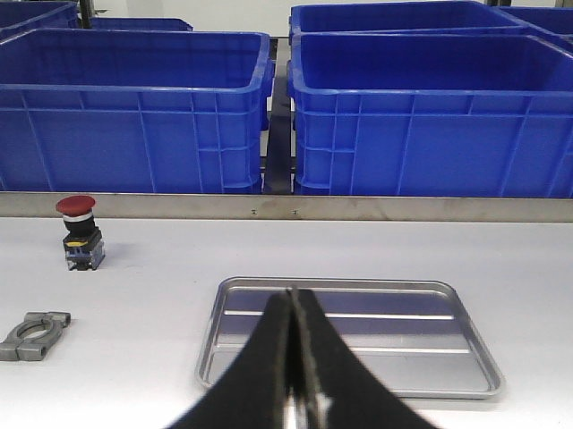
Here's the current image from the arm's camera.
200 cm: is point column 127, row 59 farther than that from the camera?
(a) Yes
(b) No

(b) No

From where this photo was taken, how far away is point column 529, row 110?
(a) 32.3 cm
(b) 52.9 cm

(b) 52.9 cm

Find the distance between point column 502, row 231 and the camera.
(a) 81.6 cm
(b) 57.7 cm
(c) 40.8 cm
(d) 28.8 cm

(b) 57.7 cm

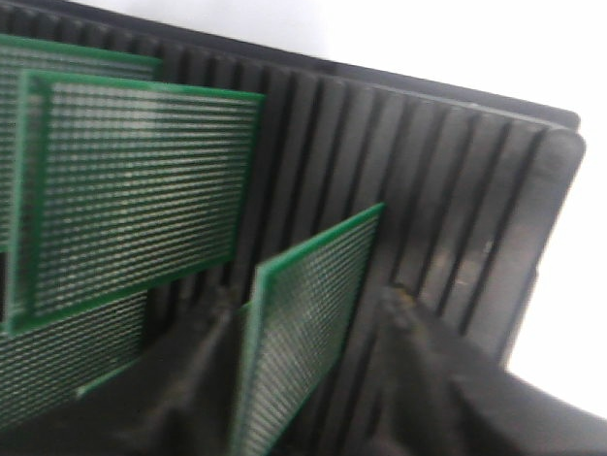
30 cm: is point column 431, row 76 farther than that from the camera?
(a) No
(b) Yes

(a) No

From where this photo was taken, how far away is point column 116, row 308?
(a) 17.1 cm
(b) 10.6 cm

(a) 17.1 cm

Find the distance between point column 395, row 439 and the camera.
(a) 4.7 cm
(b) 9.9 cm
(c) 1.1 cm
(d) 2.2 cm

(b) 9.9 cm

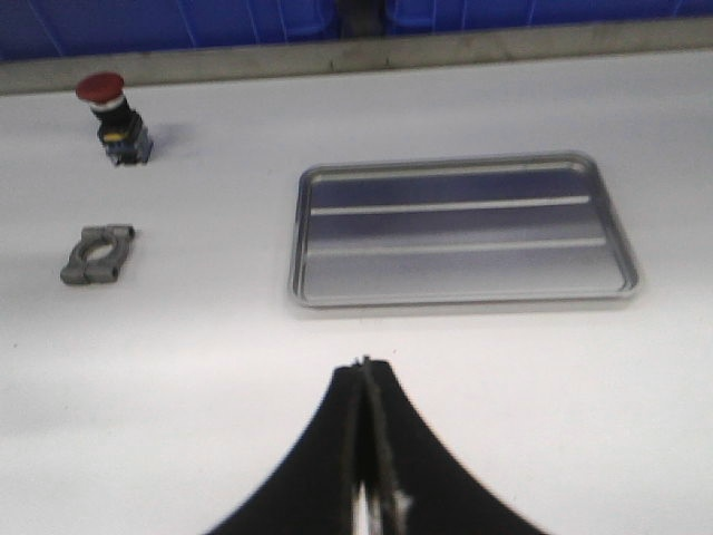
20 cm: is point column 380, row 254 farther than that from the camera?
(a) No
(b) Yes

(b) Yes

From where this photo was taken, how far away is point column 78, row 158?
(a) 50.8 cm
(b) 160.8 cm
(c) 90.3 cm

(a) 50.8 cm

Find the distance between point column 426, row 402 and the camera.
(a) 32.9 cm
(b) 105.0 cm
(c) 58.8 cm

(a) 32.9 cm

